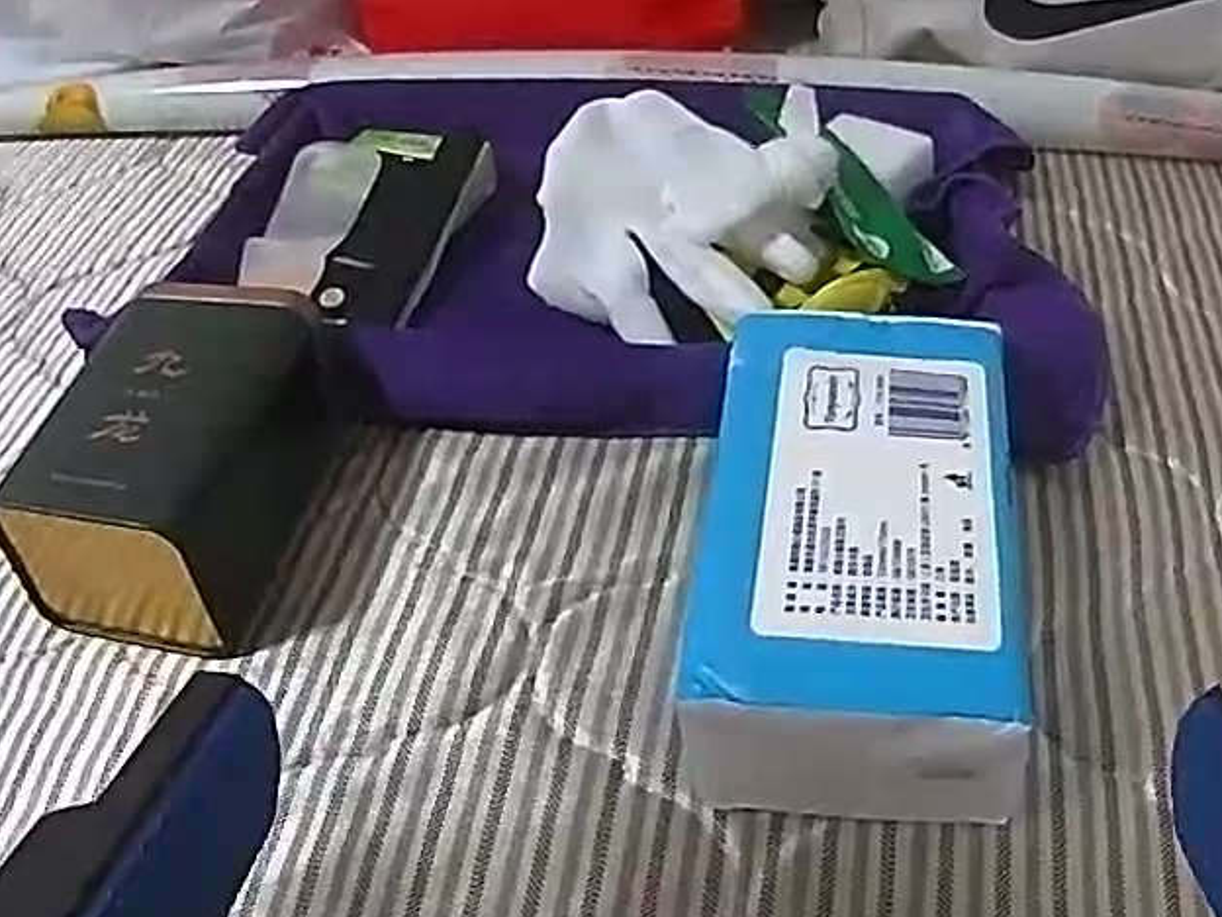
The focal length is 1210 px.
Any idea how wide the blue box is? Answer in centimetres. 8.8
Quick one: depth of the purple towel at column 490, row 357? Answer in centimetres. 42.3
